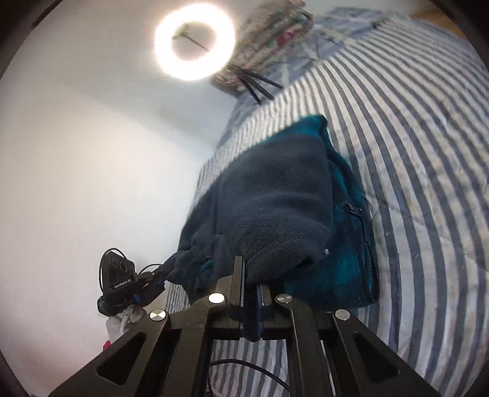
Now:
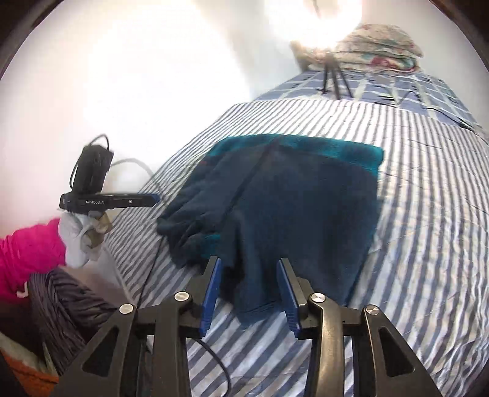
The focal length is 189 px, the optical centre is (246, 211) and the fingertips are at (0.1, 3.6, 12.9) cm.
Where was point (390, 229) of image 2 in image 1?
[377, 179]
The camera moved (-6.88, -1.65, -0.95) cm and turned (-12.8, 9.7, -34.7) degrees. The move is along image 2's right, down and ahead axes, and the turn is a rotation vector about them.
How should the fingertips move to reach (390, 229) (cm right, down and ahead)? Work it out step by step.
Same point in image 1: (377, 179)
Lens distortion: too large to triangulate
Estimated depth ≈ 19.0 cm
Right of the camera ≈ 18.4 cm
Down from the camera ≈ 2.2 cm
Offset = (right, down, depth) - fingertips = (18.4, 2.2, 19.0) - (0.1, 3.6, 12.9) = (18.3, -1.4, 6.1) cm
If I closed now, would that point be between the fingertips? no
